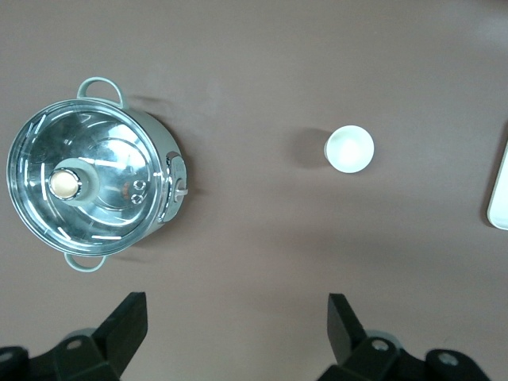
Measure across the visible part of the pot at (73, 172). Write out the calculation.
Real size ≈ 24.2 cm
Edges: (48, 106), (139, 240)
Size in the image = √((139 - 48)² + (240 - 106)²) = 162 px
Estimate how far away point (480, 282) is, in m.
0.617
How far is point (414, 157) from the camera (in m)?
0.585
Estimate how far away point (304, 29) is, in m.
0.558
